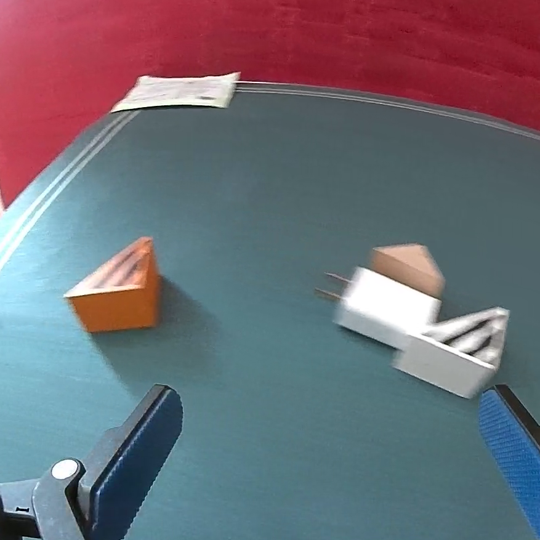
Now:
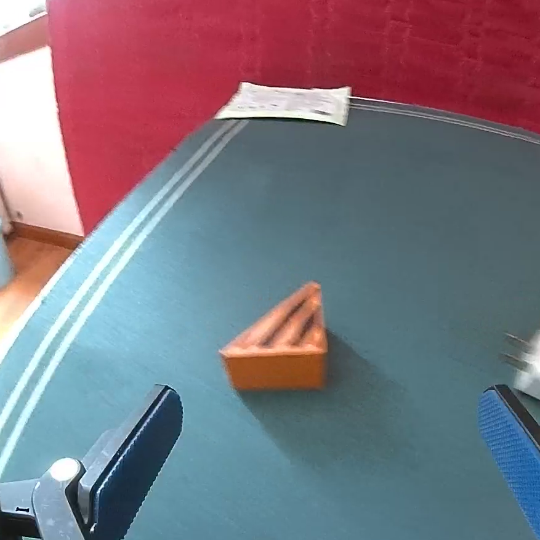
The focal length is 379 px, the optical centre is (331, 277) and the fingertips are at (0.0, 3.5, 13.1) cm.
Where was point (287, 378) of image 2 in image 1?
[120, 317]
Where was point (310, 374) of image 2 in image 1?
[139, 313]
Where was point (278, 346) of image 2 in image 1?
[106, 287]
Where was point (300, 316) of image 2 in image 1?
[129, 262]
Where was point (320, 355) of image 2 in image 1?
[143, 294]
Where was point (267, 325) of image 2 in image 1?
[102, 272]
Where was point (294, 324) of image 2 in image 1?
[123, 269]
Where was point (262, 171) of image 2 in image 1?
[143, 153]
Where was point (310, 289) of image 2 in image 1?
[142, 241]
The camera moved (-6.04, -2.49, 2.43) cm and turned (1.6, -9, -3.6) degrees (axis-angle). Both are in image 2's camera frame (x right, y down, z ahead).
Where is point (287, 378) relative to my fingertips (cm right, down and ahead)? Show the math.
Same point in image 1: (120, 317)
Lens distortion: too large to triangulate
Depth ≈ 16.2 cm
Right of the camera = (x - centre x) × depth / focal length = (287 - 331) × 16.2 / 379 = -1.9 cm
Down from the camera = (y - centre y) × depth / focal length = (378 - 277) × 16.2 / 379 = 4.3 cm
From the fingertips = (right, down, depth) - fingertips = (-1.9, 4.3, 16.2) - (0.0, 3.5, 13.1) = (-1.9, 0.8, 3.1) cm
Between the fingers? no
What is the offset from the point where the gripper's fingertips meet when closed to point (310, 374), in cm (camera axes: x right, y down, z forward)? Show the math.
Same point in image 1: (139, 313)
Lens distortion: too large to triangulate
Depth ≈ 16.2 cm
Right of the camera = (x - centre x) × depth / focal length = (310 - 331) × 16.2 / 379 = -0.9 cm
Down from the camera = (y - centre y) × depth / focal length = (374 - 277) × 16.2 / 379 = 4.1 cm
From the fingertips = (right, down, depth) - fingertips = (-0.9, 4.1, 16.2) - (0.0, 3.5, 13.1) = (-0.9, 0.6, 3.1) cm
Between the fingers? no
